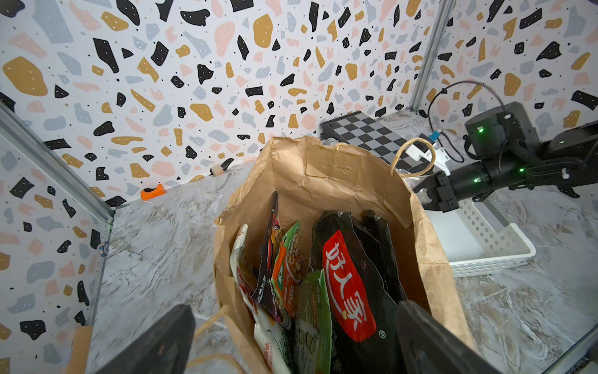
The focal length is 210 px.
What's the horizontal offset of the packet at [289, 271] from the tool tip in this view?
-> 0.7 centimeters to the left
Please estimate how far the packet at [289, 271] lies ahead of the gripper tips along its pointing axis.
A) 7.7 centimeters B) 4.4 centimeters C) 23.5 centimeters D) 13.4 centimeters
-> D) 13.4 centimeters
